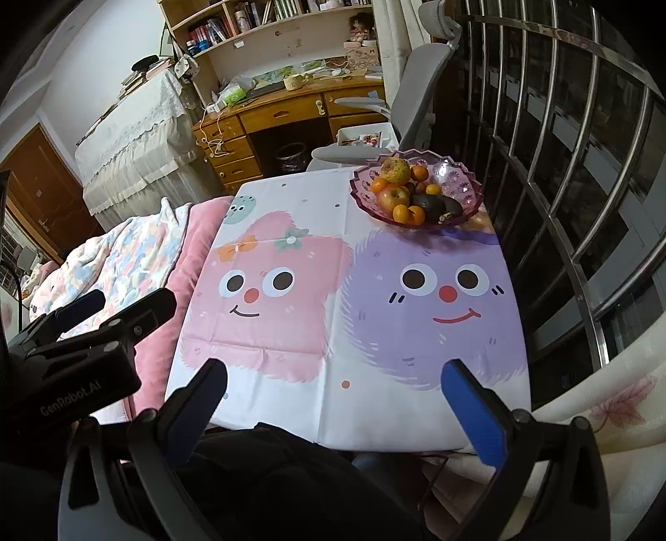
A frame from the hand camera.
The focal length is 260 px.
[request] what's the gap in depth from the point at x=492, y=139 to the point at x=282, y=146
Answer in cm. A rough figure will do. Return JSON.
[reply] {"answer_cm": 114}
[request] Guess how far the point at x=486, y=301 is from the lens. Answer in cm. A rough figure will do. Return JSON.
[reply] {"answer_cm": 39}
[request] Guess how far the point at x=150, y=125 is from the lens. Answer in cm. A rough figure will do. Return JSON.
[reply] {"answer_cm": 112}
